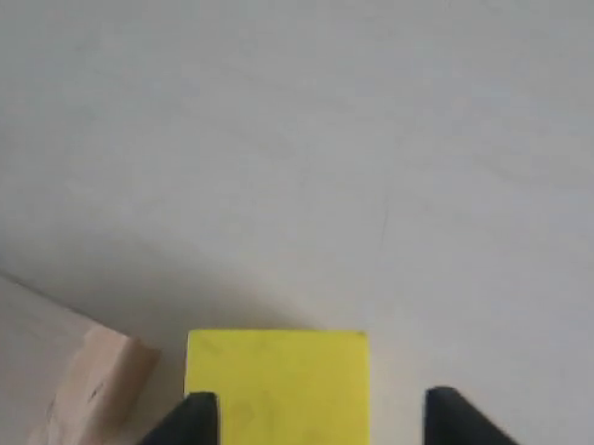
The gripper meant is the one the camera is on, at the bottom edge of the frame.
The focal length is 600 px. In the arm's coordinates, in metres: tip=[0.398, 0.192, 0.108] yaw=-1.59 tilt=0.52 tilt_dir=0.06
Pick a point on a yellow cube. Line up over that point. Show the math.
Yellow cube: at (293, 393)
Where the gripper would land: (324, 409)
Offset right in the image: about -0.009 m
Offset up in the image: about 0.005 m
Image right, in the arm's axes = (cos(yaw), sin(yaw)) = (cos(-1.59), sin(-1.59)) = (-0.019, -1.000)
Image up, in the arm's axes = (-sin(yaw), cos(yaw)) = (1.000, -0.019)
Move = offset right * image right + offset up * image up = -0.009 * (-0.019, -1.000) + 0.005 * (1.000, -0.019) = (0.005, 0.009) m
Target = tip + move = (0.398, 0.192) + (0.005, 0.009) = (0.403, 0.201) m
Length of the move = sqrt(0.005^2 + 0.009^2) = 0.010 m
Already lined up (within 0.02 m)? 0.010 < 0.02, so yes
